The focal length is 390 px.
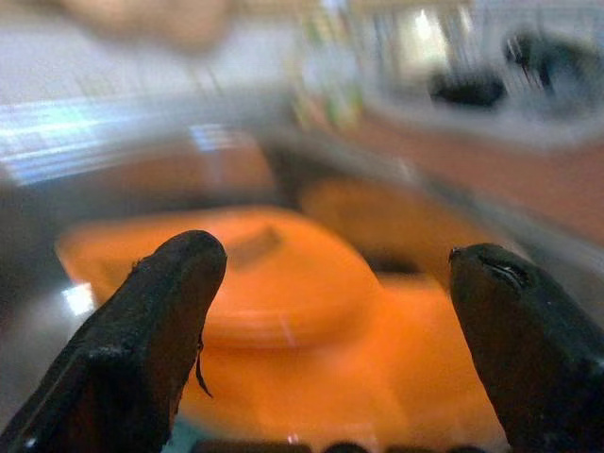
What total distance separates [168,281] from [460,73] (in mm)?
543

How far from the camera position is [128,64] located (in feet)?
1.424

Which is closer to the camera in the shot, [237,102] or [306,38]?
[306,38]

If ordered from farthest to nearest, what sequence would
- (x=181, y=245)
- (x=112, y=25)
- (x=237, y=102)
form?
(x=237, y=102)
(x=112, y=25)
(x=181, y=245)

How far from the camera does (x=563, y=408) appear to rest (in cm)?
6.1

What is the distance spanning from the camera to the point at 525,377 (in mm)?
69

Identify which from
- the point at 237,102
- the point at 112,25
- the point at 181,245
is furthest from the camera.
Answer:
the point at 237,102

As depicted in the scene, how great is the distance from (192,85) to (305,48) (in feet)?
0.509

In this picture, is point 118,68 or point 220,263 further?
point 118,68

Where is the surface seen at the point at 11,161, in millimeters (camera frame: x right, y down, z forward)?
(-286, -62, 367)

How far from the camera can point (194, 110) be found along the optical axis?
473 millimetres

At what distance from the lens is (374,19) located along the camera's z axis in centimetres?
57.6

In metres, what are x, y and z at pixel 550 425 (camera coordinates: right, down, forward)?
(0.042, 0.034, 0.064)

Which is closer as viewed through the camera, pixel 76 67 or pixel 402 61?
pixel 76 67

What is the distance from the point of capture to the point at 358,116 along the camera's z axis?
45.4cm

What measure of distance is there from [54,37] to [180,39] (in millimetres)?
127

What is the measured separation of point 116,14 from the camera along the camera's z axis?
15.56 inches

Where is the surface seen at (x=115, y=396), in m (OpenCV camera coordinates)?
(-0.030, 0.027, 0.059)

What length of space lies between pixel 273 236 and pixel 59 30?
1.016ft

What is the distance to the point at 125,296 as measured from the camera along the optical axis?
0.067 meters

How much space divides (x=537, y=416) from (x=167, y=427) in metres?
0.067

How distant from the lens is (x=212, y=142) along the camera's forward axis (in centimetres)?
41.9

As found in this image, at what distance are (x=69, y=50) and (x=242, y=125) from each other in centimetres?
19.8
